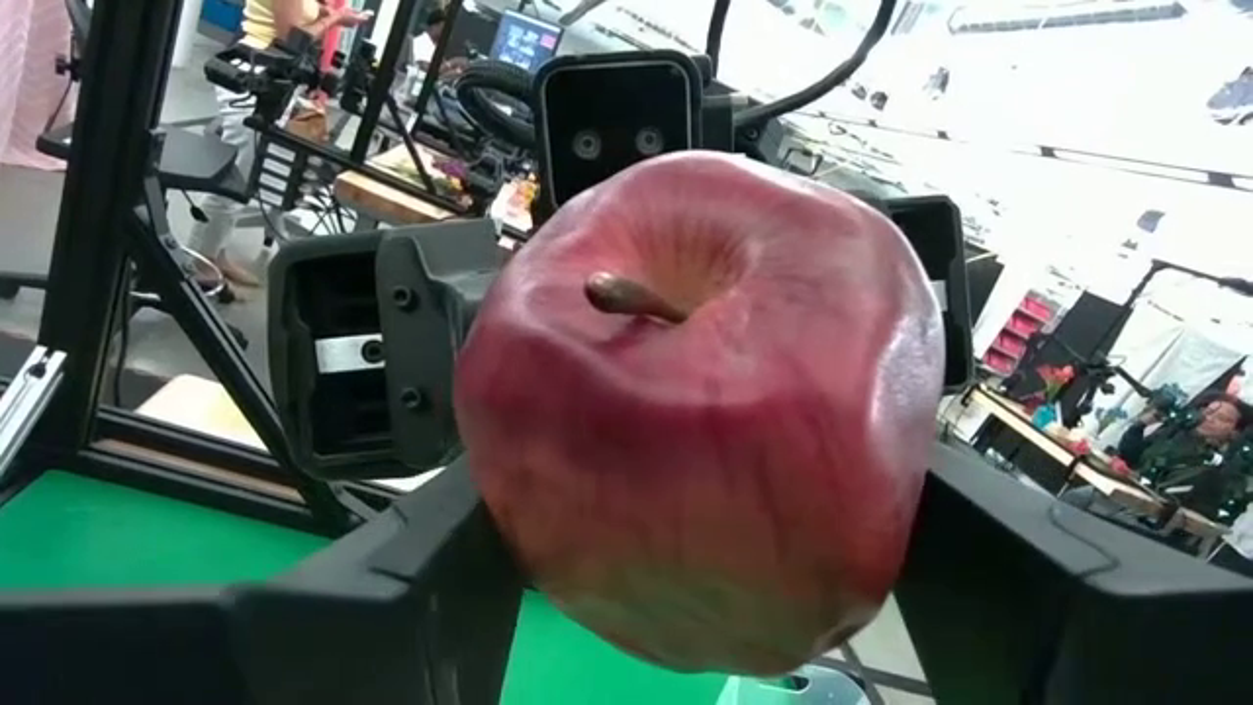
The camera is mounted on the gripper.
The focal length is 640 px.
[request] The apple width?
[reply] 5.7 cm
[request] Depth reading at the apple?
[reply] 7.0 cm
